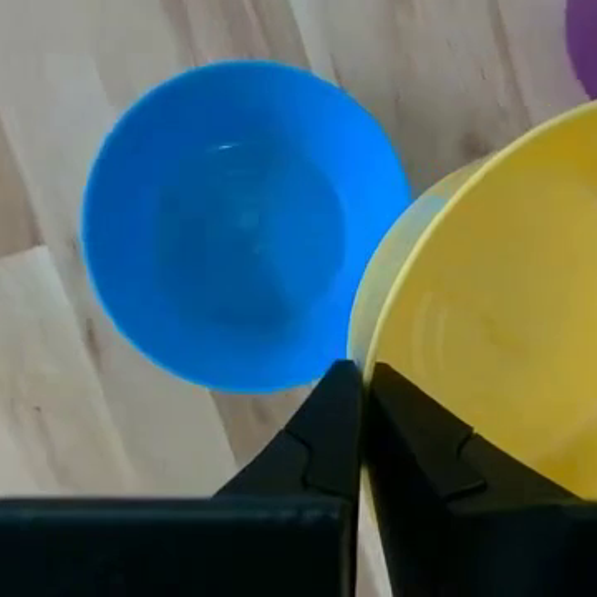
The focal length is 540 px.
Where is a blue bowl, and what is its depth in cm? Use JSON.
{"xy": [247, 198], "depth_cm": 23.6}
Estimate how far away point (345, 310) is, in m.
0.23
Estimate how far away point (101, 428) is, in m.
0.24
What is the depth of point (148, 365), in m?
0.24
